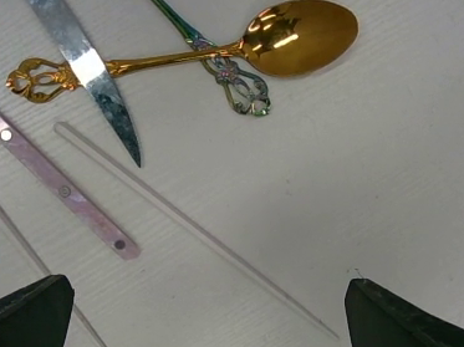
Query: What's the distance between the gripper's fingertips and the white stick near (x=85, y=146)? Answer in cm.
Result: Approximately 17.8 cm
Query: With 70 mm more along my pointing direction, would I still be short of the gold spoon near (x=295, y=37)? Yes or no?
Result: Yes
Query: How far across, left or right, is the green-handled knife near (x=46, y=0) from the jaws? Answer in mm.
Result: Left 98 mm
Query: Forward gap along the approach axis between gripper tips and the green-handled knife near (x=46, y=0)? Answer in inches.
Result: Approximately 7.7 in
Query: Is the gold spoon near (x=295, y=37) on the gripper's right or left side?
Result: Right
